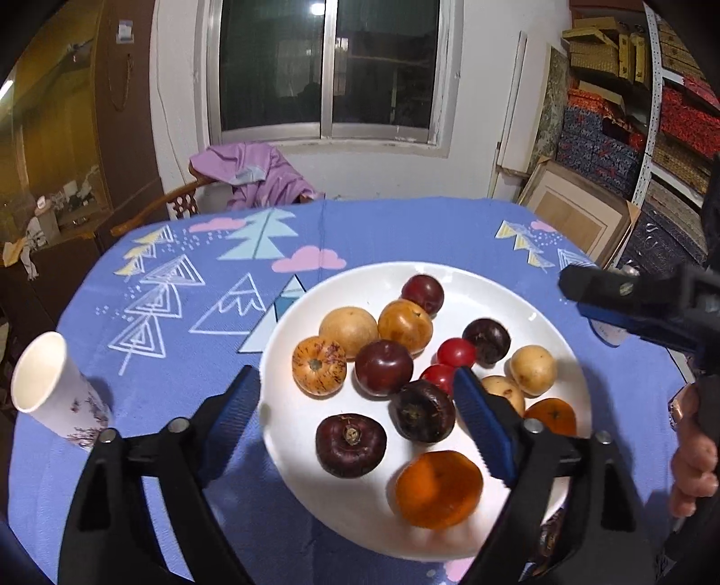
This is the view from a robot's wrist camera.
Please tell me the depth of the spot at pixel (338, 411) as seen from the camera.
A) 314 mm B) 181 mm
B) 181 mm

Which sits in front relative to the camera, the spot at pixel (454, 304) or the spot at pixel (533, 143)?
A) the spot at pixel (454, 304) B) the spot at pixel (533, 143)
A) the spot at pixel (454, 304)

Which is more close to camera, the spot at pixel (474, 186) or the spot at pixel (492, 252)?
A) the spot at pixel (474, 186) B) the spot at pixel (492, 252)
B) the spot at pixel (492, 252)

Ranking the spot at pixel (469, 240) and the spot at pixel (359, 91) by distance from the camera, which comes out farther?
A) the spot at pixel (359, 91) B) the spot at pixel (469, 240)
A) the spot at pixel (359, 91)

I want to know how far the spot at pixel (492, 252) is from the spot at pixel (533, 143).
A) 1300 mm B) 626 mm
A) 1300 mm

